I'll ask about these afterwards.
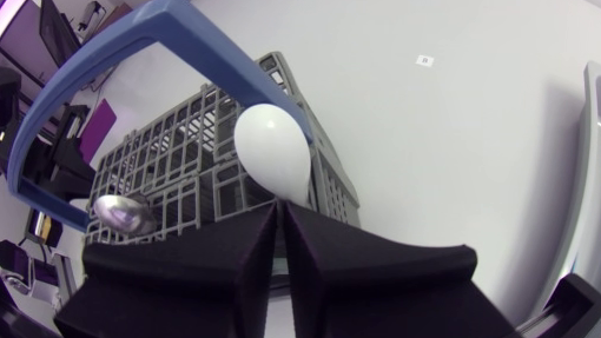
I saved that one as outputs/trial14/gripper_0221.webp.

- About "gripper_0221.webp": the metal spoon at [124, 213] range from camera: 4.5 in
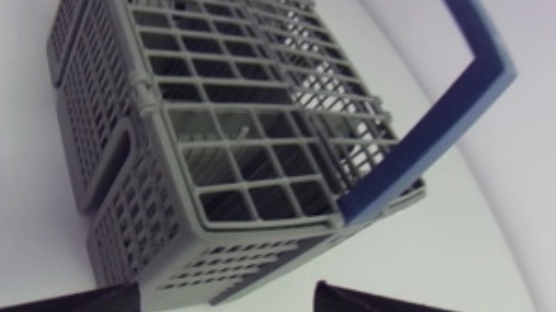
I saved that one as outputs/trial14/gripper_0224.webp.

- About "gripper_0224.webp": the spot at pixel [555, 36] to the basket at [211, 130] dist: 23.5 in
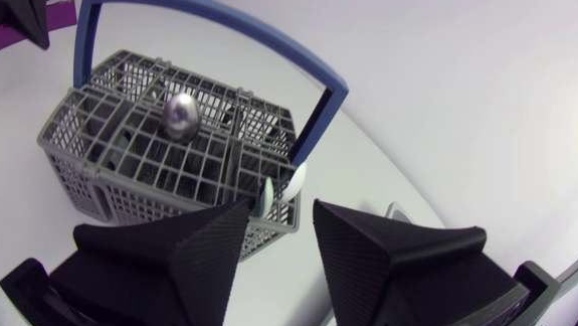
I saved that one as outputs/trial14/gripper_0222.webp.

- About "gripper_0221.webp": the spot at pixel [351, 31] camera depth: 12.6 in
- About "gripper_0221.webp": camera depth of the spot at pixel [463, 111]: 8.5 in
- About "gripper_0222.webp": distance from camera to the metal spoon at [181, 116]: 5.5 in
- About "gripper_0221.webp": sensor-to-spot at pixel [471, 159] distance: 7.8 in
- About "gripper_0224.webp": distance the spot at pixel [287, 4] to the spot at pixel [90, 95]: 5.2 in
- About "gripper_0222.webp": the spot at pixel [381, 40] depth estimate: 19.7 in
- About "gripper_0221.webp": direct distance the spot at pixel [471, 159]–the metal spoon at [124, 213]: 9.9 in
